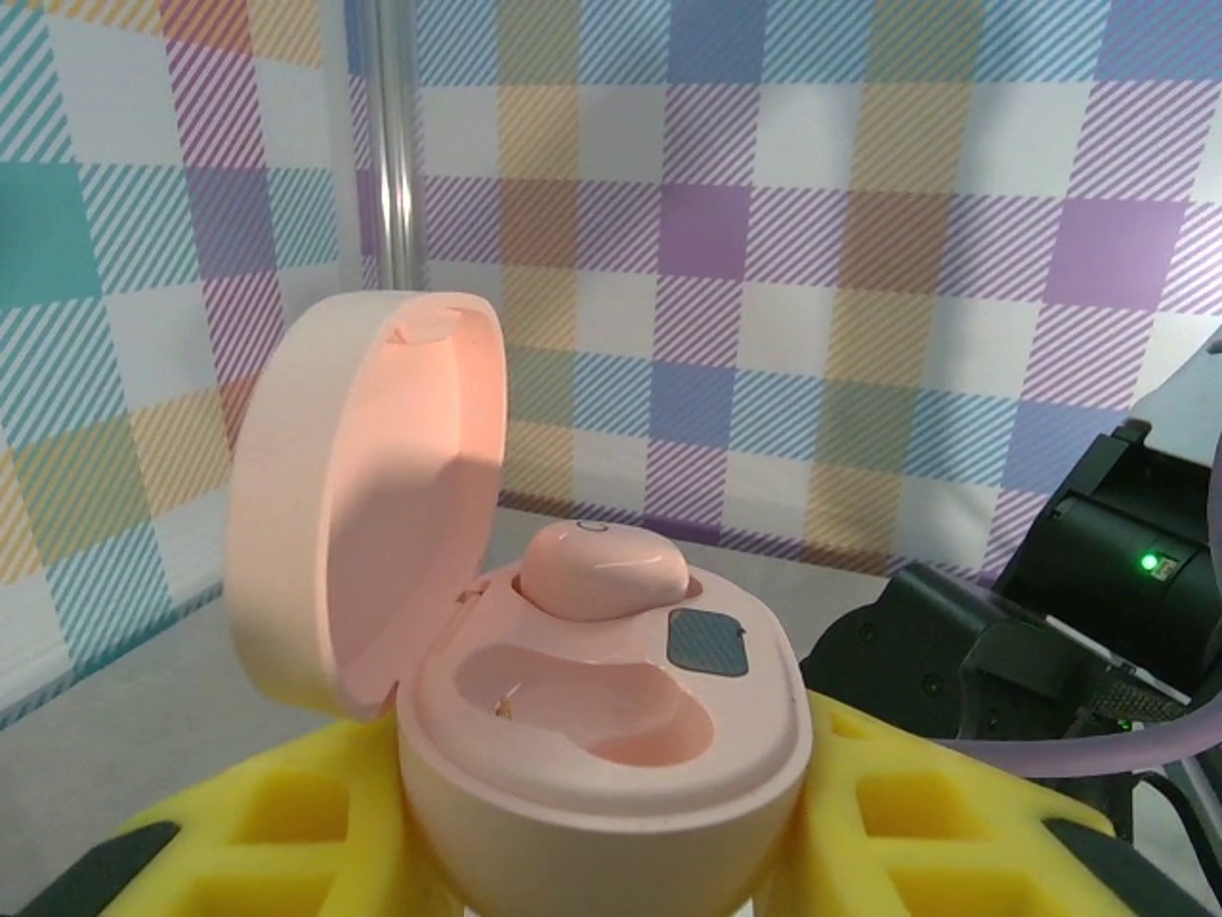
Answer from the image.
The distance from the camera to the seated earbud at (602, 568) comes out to three inches.
